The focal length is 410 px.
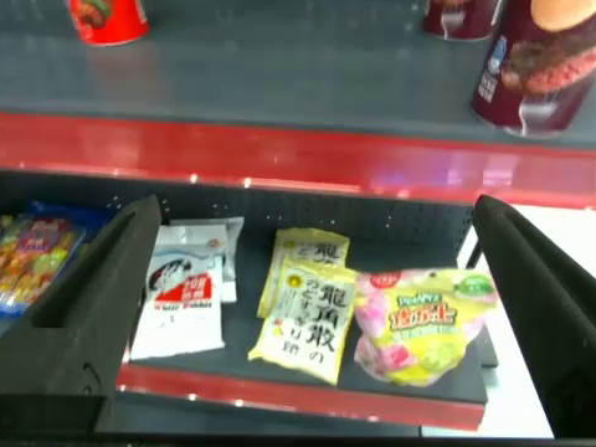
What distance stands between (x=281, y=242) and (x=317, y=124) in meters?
0.480

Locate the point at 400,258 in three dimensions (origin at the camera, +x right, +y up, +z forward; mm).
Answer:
(185, -65, 742)

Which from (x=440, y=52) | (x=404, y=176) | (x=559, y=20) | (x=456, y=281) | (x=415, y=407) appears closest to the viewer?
(x=559, y=20)

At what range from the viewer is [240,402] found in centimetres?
61.1

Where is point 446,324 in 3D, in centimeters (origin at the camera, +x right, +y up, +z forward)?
(18.6, -12.7, 51.8)

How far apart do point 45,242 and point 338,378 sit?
0.557 m

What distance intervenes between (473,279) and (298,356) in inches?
10.41

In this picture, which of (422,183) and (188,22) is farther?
(188,22)

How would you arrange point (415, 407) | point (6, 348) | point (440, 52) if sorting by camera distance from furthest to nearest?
point (415, 407) > point (440, 52) > point (6, 348)

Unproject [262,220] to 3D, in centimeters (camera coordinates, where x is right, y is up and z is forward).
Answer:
(-6.6, 0.5, 77.8)

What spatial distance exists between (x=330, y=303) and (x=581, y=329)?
581 millimetres

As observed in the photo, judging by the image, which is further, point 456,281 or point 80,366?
point 456,281

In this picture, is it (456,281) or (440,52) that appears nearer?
(440,52)

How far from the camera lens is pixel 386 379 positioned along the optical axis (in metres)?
0.578

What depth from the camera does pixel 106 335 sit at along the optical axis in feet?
0.283

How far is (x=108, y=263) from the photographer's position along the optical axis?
0.092 m

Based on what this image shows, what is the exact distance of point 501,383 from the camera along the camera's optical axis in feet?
3.756

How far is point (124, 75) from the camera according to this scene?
33.6cm

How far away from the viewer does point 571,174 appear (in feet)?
0.877

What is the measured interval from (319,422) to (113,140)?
80.9 cm

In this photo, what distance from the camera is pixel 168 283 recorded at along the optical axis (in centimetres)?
64.4

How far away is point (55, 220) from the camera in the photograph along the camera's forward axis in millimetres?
749
